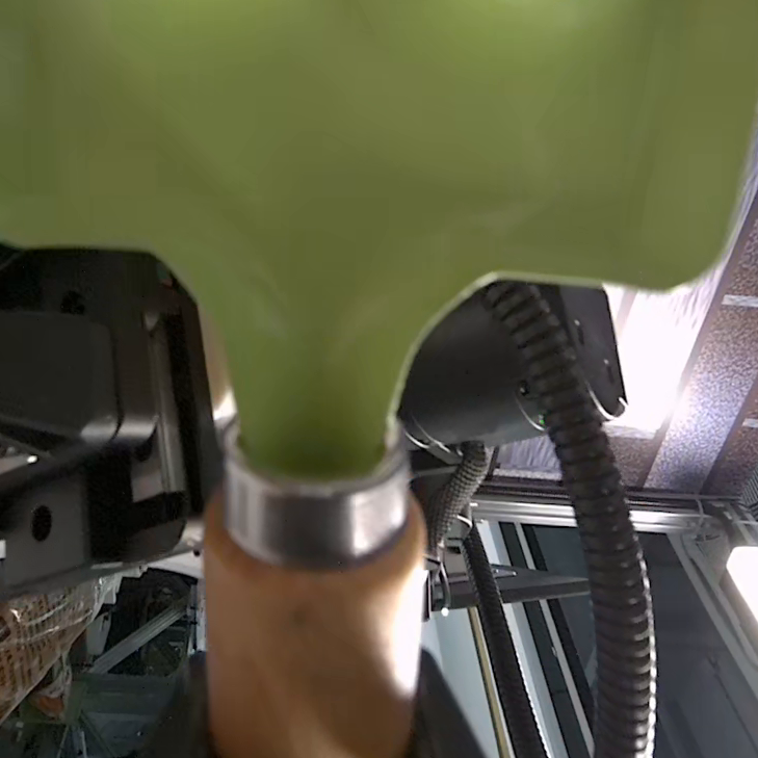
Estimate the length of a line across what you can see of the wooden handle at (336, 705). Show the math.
Physical size ≈ 2.1 cm
Opposite edges: (208, 705), (413, 706)
Size in the image = sqrt((413 - 208)^2 + (706 - 705)^2) = 205 px
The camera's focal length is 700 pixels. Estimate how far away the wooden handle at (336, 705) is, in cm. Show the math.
Depth = focal length * physical size / size in the image = 700 * 2.1 / 205 = 7.2 cm
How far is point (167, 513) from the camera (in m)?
0.144
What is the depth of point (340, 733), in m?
0.070
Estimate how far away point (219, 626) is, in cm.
7.2
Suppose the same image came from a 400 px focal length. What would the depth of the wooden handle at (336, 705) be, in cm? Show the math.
Depth = focal length * physical size / size in the image = 400 * 2.1 / 205 = 4.1 cm
